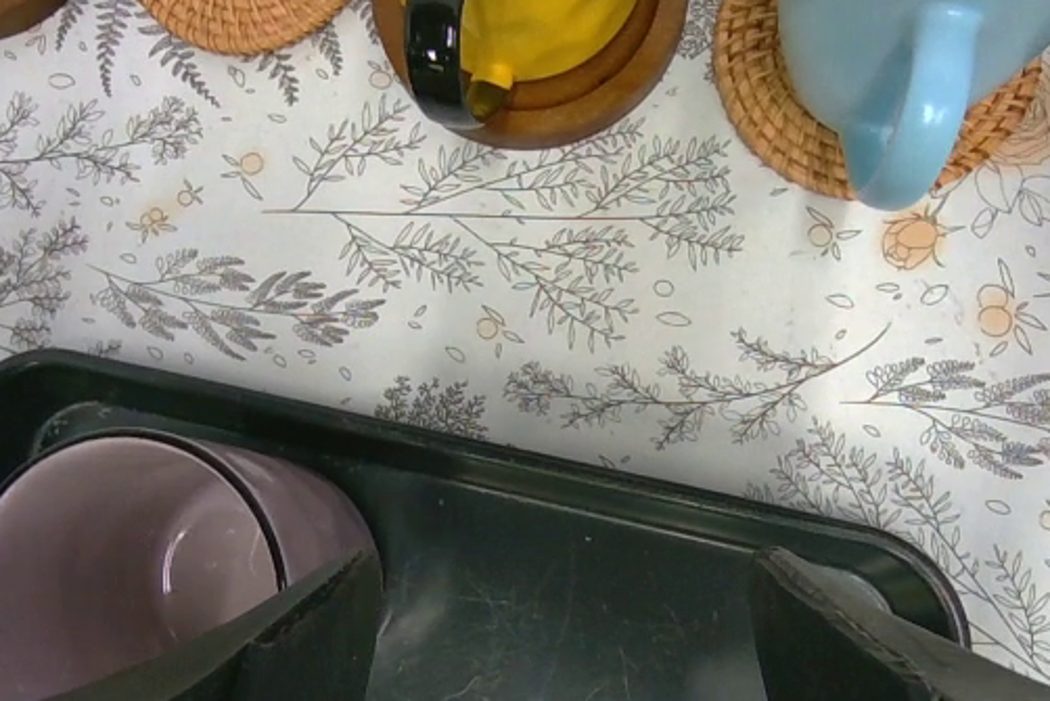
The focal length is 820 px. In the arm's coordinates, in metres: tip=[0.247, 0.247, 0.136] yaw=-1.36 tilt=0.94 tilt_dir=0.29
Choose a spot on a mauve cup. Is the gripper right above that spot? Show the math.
Mauve cup: at (126, 543)
Where the gripper would land: (609, 548)
Offset right in the image ≈ -0.152 m
Offset up in the image ≈ 0.002 m
Image right, in the arm's axes = (cos(yaw), sin(yaw)) = (cos(-1.36), sin(-1.36)) = (0.209, -0.978)
Image up, in the arm's axes = (-sin(yaw), cos(yaw)) = (0.978, 0.209)
Move = offset right × image right + offset up × image up = -0.152 × (0.209, -0.978) + 0.002 × (0.978, 0.209) = (-0.030, 0.149) m
Goal = tip + move = (0.247, 0.247) + (-0.030, 0.149) = (0.217, 0.396) m
Distance to move = √((-0.030)² + 0.149²) = 0.152 m
Lined up (within 0.02 m)? 0.152 ≥ 0.02, so no
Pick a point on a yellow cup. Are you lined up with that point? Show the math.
Yellow cup: at (507, 19)
Where the gripper would land: (609, 548)
Offset right in the image ≈ -0.025 m
Offset up in the image ≈ 0.153 m
Image right, in the arm's axes = (cos(yaw), sin(yaw)) = (cos(-1.36), sin(-1.36)) = (0.209, -0.978)
Image up, in the arm's axes = (-sin(yaw), cos(yaw)) = (0.978, 0.209)
Move = offset right × image right + offset up × image up = -0.025 × (0.209, -0.978) + 0.153 × (0.978, 0.209) = (0.144, 0.056) m
Goal = tip + move = (0.247, 0.247) + (0.144, 0.056) = (0.391, 0.303) m
Distance to move = √(0.144² + 0.056²) = 0.155 m
Lined up (within 0.02 m)? 0.155 ≥ 0.02, so no
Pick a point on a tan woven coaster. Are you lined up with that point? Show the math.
Tan woven coaster: at (222, 3)
Where the gripper would land: (609, 548)
Offset right in the image ≈ -0.137 m
Offset up in the image ≈ 0.195 m
Image right, in the arm's axes = (cos(yaw), sin(yaw)) = (cos(-1.36), sin(-1.36)) = (0.209, -0.978)
Image up, in the arm's axes = (-sin(yaw), cos(yaw)) = (0.978, 0.209)
Move = offset right × image right + offset up × image up = -0.137 × (0.209, -0.978) + 0.195 × (0.978, 0.209) = (0.162, 0.175) m
Goal = tip + move = (0.247, 0.247) + (0.162, 0.175) = (0.409, 0.422) m
Distance to move = √(0.162² + 0.175²) = 0.238 m
Lined up (within 0.02 m)? 0.238 ≥ 0.02, so no
